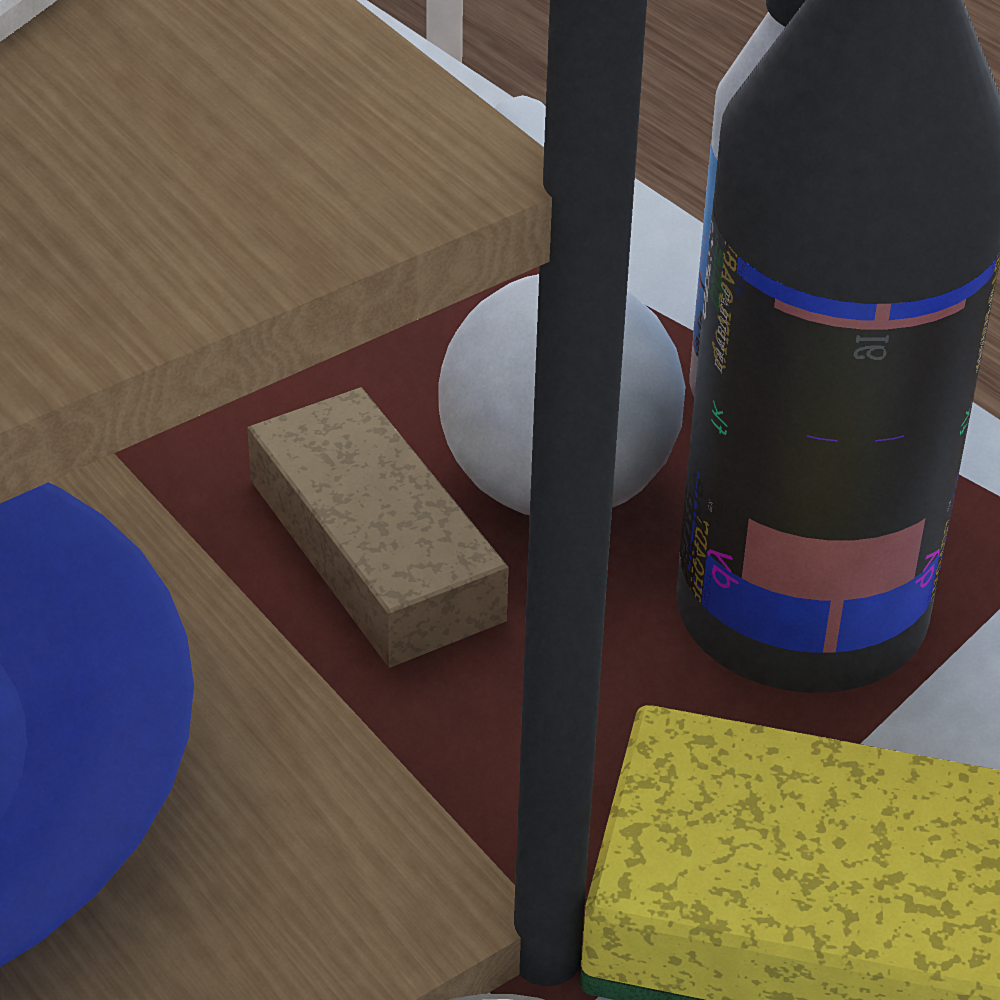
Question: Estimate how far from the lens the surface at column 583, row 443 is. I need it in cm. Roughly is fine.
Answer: Looks like 47 centimeters.

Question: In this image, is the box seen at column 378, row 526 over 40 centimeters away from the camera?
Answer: Yes.

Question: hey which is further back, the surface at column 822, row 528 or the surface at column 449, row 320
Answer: the surface at column 449, row 320

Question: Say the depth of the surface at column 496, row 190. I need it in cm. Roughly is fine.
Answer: Roughly 44 centimeters from the viewpoint.

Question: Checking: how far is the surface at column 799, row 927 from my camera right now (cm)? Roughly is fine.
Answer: 56 centimeters or so.

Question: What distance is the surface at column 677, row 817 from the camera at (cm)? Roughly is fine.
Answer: I'd estimate 58 centimeters.

